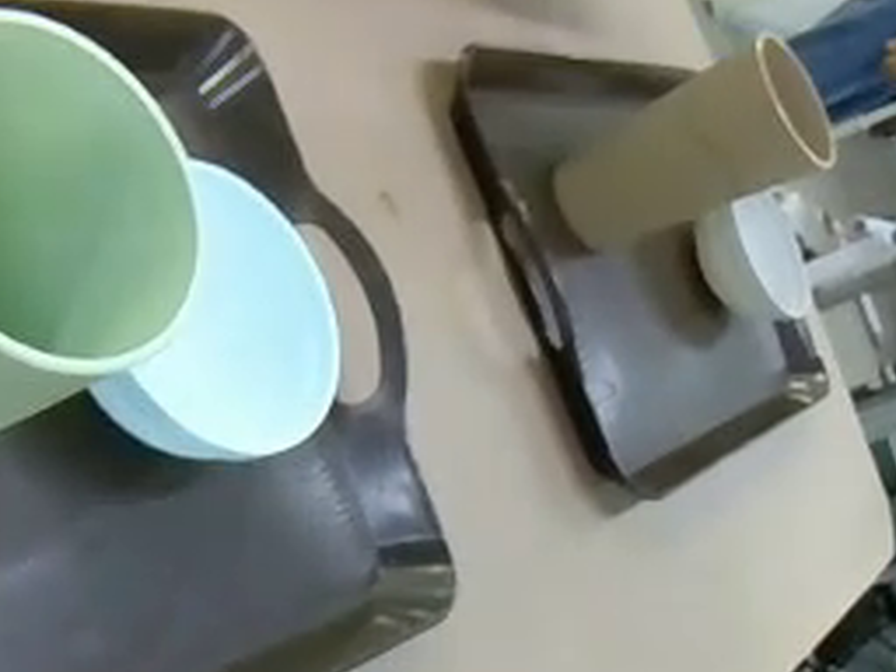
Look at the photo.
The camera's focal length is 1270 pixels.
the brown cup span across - 7cm
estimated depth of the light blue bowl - 43cm
